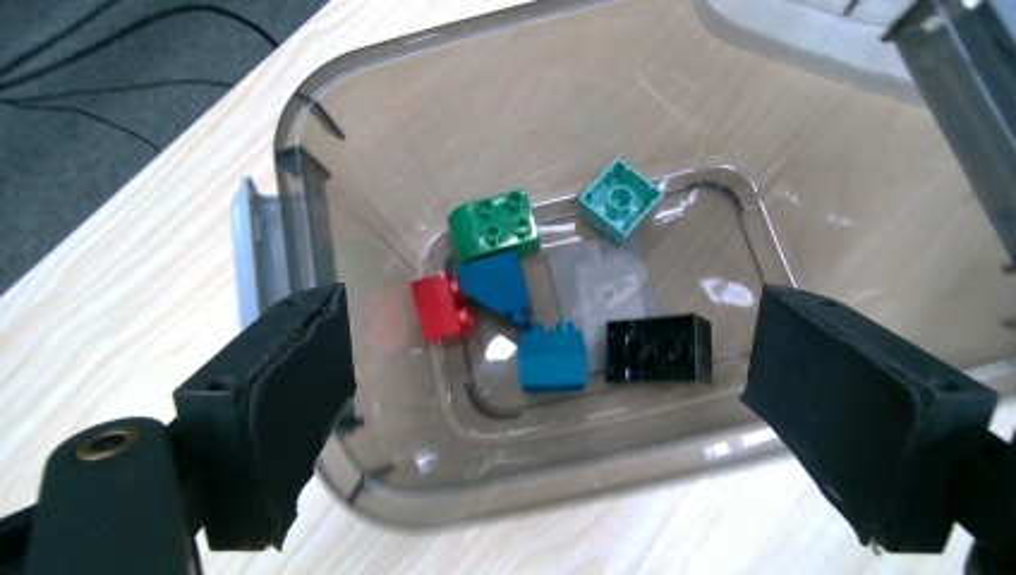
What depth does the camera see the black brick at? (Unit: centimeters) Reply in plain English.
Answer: Relative to the camera, the black brick sits at a depth of 25.0 cm.
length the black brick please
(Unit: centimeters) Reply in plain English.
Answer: In the real world, the longest dimension of the black brick is about 4.9 cm.
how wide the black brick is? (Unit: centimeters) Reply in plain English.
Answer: The true width of the black brick is 3.1 cm.
